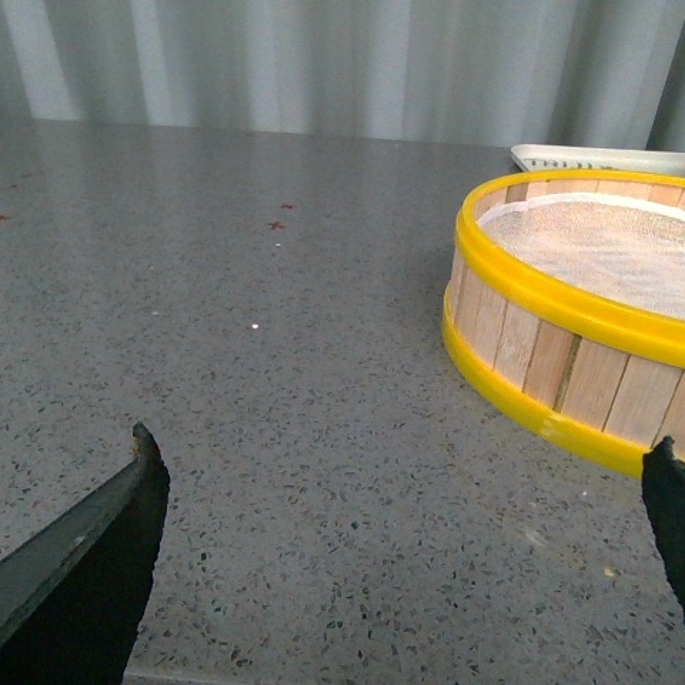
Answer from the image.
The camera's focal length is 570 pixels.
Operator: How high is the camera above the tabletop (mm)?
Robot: 157 millimetres.
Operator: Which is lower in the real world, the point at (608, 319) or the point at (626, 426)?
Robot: The point at (626, 426).
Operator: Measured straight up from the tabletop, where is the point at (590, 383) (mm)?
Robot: 35 millimetres.
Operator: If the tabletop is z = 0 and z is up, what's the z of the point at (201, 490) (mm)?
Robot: 0 millimetres.
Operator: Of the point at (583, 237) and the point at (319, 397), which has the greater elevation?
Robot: The point at (583, 237).
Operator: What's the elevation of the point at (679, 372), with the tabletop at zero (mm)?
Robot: 50 millimetres.
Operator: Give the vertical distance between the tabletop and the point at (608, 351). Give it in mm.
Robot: 50 millimetres.
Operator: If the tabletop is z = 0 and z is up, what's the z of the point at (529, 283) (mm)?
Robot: 63 millimetres.
